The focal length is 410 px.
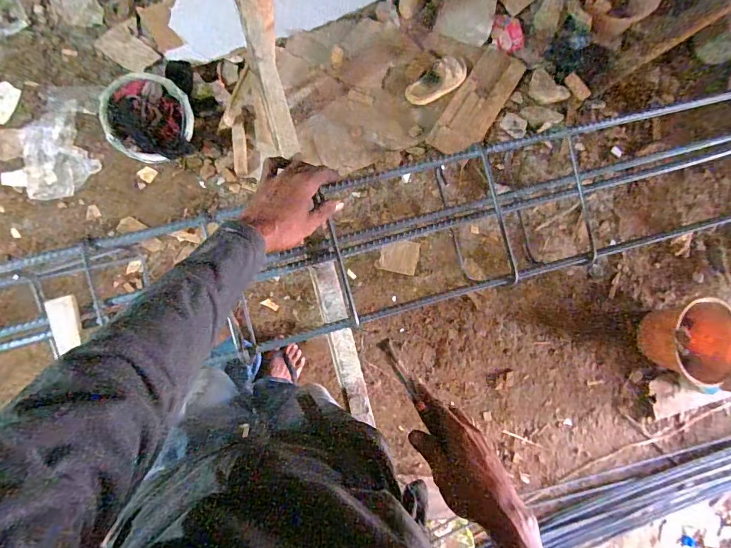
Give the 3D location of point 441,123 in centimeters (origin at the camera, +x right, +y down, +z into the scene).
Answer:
(26.1, -51.2, 139.9)

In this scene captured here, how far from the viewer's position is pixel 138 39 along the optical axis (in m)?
1.35

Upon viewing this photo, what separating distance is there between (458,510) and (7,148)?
1.59 m

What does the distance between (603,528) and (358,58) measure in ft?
5.95

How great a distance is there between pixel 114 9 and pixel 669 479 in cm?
243.9

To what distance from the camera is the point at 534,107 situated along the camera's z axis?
150.2 centimetres

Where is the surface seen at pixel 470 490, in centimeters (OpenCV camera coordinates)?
(11.2, 23.2, 43.1)

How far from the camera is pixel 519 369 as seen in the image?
53.47 inches

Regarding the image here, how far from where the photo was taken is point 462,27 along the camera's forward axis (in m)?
1.47

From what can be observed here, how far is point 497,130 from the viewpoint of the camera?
146.0cm

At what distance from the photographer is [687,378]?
51.01 inches

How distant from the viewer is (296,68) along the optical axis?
1.40 meters

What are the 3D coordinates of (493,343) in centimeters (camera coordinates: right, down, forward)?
(43.0, 23.4, 135.7)

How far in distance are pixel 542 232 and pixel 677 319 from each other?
49.2 centimetres

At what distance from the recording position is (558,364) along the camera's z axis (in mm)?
1365

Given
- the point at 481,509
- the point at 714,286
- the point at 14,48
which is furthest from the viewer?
the point at 714,286

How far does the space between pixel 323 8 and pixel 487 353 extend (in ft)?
4.45

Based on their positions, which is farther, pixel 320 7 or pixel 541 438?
pixel 320 7

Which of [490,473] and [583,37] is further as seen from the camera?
[583,37]

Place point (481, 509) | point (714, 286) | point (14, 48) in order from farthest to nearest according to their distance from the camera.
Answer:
point (714, 286)
point (14, 48)
point (481, 509)

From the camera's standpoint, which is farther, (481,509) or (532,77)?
(532,77)

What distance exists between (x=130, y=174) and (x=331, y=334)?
42.69 inches

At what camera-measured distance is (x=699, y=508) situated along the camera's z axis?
4.719 feet
